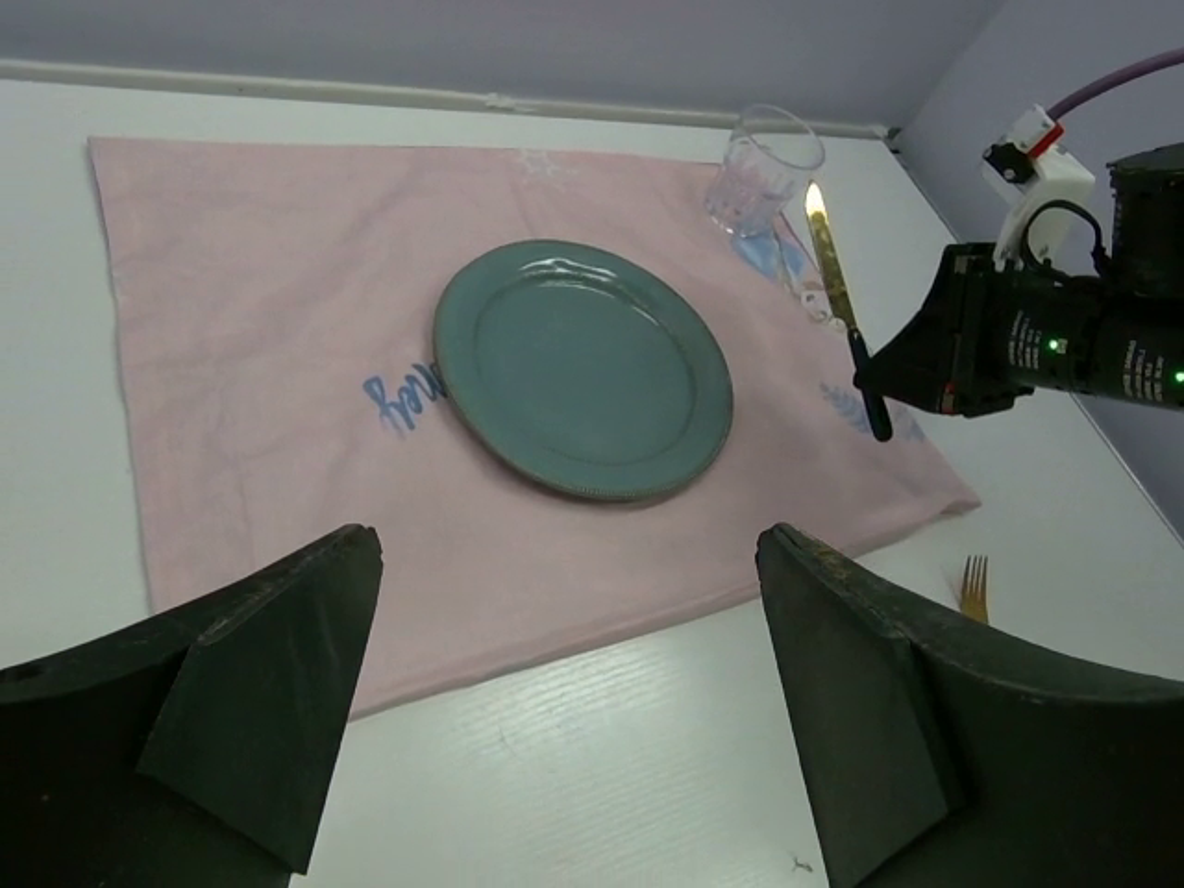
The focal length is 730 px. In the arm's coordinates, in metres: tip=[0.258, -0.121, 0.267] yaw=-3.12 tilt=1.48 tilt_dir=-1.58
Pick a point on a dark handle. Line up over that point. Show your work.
Dark handle: pixel (877, 411)
Going straight down, the gripper lands at: (412, 765)
Offset right in the image ≈ 0.278 m
Offset up in the image ≈ 0.232 m
Image right, in the arm's axes = (cos(yaw), sin(yaw)) = (cos(-3.12), sin(-3.12)) = (-1.000, -0.022)
Image up, in the arm's axes = (-sin(yaw), cos(yaw)) = (0.022, -1.000)
Move = offset right × image right + offset up × image up = 0.278 × (-1.000, -0.022) + 0.232 × (0.022, -1.000) = (-0.273, -0.238) m
Target = tip + move = (0.258, -0.121) + (-0.273, -0.238) = (-0.015, -0.359) m
Distance to move = √((-0.273)² + (-0.238)²) = 0.362 m
Lined up before the move (within 0.02 m)? 0.362 ≥ 0.02, so no
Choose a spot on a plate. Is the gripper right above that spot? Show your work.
Plate: pixel (581, 369)
Going straight down, the gripper lands at: (412, 765)
Offset right in the image ≈ 0.080 m
Offset up in the image ≈ 0.262 m
Image right, in the arm's axes = (cos(yaw), sin(yaw)) = (cos(-3.12), sin(-3.12)) = (-1.000, -0.022)
Image up, in the arm's axes = (-sin(yaw), cos(yaw)) = (0.022, -1.000)
Move = offset right × image right + offset up × image up = 0.080 × (-1.000, -0.022) + 0.262 × (0.022, -1.000) = (-0.074, -0.264) m
Target = tip + move = (0.258, -0.121) + (-0.074, -0.264) = (0.184, -0.385) m
Distance to move = √((-0.074)² + (-0.264)²) = 0.274 m
Lined up (within 0.02 m)? 0.274 ≥ 0.02, so no
